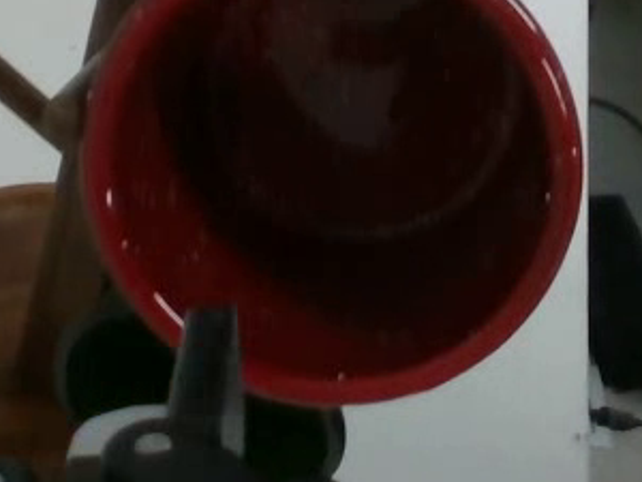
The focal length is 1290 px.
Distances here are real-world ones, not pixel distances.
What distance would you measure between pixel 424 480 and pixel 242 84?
238mm

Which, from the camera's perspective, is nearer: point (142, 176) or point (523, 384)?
point (142, 176)

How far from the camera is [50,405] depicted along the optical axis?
457 mm

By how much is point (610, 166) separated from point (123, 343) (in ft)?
3.405

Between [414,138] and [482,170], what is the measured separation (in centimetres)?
1.9

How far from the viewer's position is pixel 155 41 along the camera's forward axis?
0.842 ft

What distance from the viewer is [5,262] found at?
47.6 centimetres

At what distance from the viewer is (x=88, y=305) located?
16.07 inches

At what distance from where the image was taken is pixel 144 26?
9.69 inches

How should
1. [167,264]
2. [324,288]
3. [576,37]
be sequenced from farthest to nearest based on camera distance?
1. [576,37]
2. [324,288]
3. [167,264]

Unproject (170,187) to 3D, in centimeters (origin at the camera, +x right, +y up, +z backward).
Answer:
(-3.5, 1.2, -29.5)

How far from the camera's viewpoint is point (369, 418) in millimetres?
516

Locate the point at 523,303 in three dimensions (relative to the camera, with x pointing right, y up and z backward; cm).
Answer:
(3.9, -1.2, -25.3)

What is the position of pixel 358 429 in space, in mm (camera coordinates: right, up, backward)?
(15, -74, -513)

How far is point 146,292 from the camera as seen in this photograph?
0.858 ft

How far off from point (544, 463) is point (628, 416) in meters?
0.704

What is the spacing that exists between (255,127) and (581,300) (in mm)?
289

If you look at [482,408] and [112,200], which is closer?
[112,200]

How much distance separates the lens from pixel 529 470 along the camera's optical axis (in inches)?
20.77

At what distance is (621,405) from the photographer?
120.9cm

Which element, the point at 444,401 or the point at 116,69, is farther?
the point at 444,401

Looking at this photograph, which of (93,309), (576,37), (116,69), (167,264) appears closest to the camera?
(116,69)

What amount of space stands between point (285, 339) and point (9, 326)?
211mm
